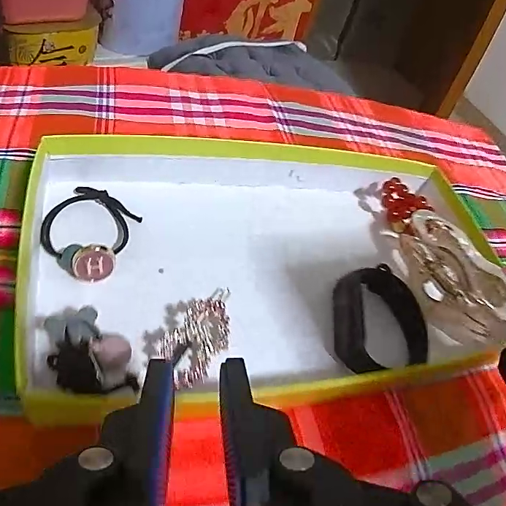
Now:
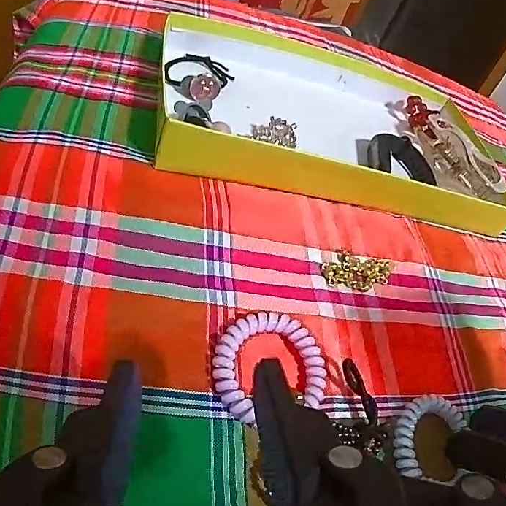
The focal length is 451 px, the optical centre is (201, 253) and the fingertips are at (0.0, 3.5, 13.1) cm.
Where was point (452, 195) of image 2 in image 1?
[452, 362]
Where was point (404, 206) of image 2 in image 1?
[383, 387]
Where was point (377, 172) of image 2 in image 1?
[349, 377]
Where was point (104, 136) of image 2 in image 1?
out of view
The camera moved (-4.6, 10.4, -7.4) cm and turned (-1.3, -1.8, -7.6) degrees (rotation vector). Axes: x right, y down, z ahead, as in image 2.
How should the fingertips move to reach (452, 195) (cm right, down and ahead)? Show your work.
Same point in image 1: (452, 362)
Lens distortion: too large to triangulate
Depth ≈ 26.4 cm
Right of the camera ≈ 16.6 cm
Down from the camera ≈ -3.9 cm
From the fingertips = (right, down, depth) - fingertips = (16.6, -3.9, 26.4) - (0.0, 3.5, 13.1) = (16.6, -7.4, 13.3) cm
Between the fingers? no
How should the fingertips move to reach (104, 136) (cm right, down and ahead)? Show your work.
Same point in image 1: out of view, so can't triangulate
Depth ≈ 25.0 cm
Right of the camera ≈ -5.6 cm
Down from the camera ≈ -6.8 cm
From the fingertips = (right, down, depth) - fingertips = (-5.6, -6.8, 25.0) - (0.0, 3.5, 13.1) = (-5.6, -10.3, 11.9) cm
Between the fingers? no
